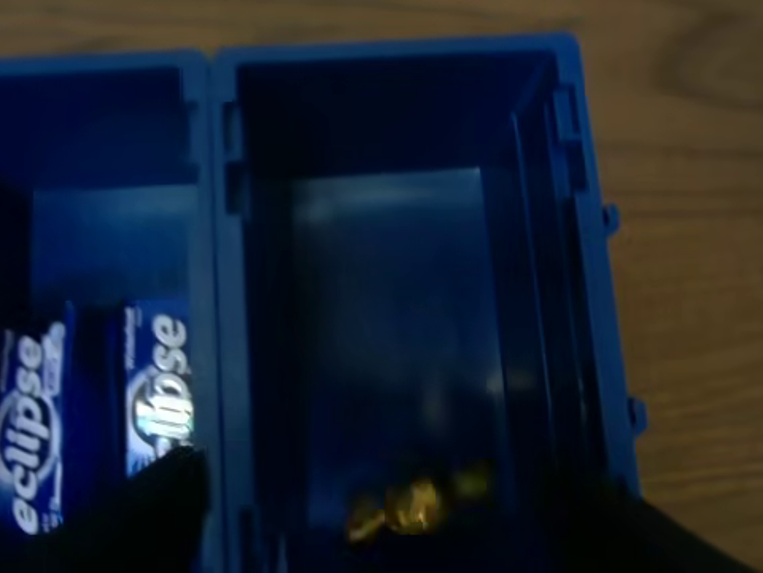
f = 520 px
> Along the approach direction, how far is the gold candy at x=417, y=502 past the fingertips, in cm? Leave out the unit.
5.4
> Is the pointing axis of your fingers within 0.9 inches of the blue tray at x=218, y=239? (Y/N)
N.
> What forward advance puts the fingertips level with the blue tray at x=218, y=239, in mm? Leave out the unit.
47
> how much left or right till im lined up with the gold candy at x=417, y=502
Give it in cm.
right: 1.1
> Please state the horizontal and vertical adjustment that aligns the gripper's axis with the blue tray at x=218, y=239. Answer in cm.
left: 4.2, then up: 2.4
